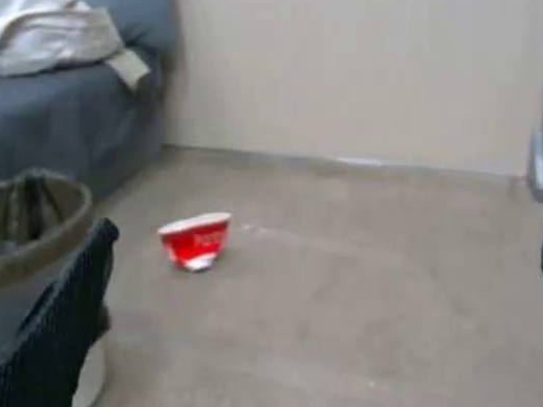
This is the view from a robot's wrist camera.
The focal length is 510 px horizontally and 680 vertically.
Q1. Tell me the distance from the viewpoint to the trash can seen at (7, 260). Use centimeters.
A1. 64.4 cm

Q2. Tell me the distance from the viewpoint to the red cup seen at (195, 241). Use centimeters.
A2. 112.3 cm

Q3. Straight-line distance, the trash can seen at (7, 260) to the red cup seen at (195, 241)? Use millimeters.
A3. 502 mm

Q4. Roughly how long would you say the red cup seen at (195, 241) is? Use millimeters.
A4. 135 mm

